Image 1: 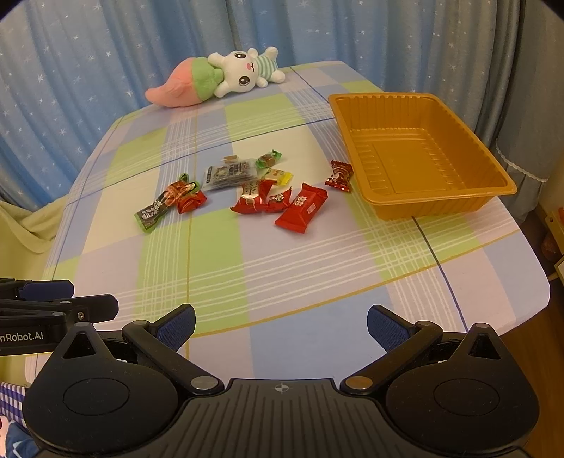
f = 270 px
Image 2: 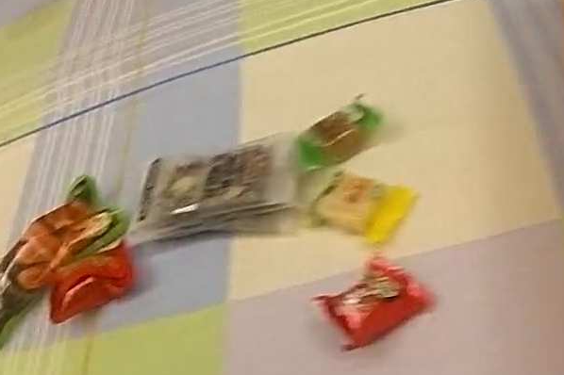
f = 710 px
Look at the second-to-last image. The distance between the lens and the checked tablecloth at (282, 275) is 11.5 inches.
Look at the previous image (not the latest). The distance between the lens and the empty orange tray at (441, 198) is 9.4 inches.
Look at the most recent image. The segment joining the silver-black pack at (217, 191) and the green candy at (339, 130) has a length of 2.5 inches.
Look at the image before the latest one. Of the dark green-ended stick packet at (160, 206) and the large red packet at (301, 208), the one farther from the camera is the dark green-ended stick packet.
